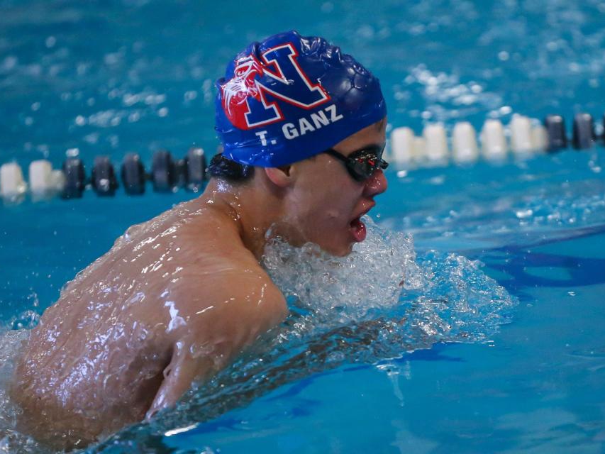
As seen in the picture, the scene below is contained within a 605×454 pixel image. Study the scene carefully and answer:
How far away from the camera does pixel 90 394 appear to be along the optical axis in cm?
386

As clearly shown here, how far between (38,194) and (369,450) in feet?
22.9

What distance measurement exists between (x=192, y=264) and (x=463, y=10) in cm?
1230

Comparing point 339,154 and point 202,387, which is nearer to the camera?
point 202,387

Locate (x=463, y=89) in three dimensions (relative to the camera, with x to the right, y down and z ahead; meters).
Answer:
(1.39, -1.18, 13.66)

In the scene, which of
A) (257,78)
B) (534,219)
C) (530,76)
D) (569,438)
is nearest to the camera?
(569,438)

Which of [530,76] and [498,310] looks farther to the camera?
[530,76]

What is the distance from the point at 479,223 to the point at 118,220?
2339mm

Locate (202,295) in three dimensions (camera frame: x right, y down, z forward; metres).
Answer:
(-0.23, 0.16, 3.63)

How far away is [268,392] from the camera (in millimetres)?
4285

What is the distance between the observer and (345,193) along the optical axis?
470 centimetres

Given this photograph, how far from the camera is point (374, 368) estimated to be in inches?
180

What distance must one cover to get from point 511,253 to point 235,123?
7.94 ft

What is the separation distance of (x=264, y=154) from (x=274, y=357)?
2.22 feet

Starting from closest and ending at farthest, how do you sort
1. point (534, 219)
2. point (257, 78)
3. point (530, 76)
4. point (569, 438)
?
point (569, 438)
point (257, 78)
point (534, 219)
point (530, 76)

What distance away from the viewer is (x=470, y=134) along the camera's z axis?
36.3 ft

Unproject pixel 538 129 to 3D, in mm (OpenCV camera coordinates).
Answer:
(1634, -675, 10983)

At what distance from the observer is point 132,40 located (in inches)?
618

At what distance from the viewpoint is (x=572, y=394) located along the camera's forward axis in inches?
163

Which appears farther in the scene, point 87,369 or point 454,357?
point 454,357

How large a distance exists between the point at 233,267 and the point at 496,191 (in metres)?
6.51

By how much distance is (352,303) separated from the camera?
203 inches

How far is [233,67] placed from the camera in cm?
483
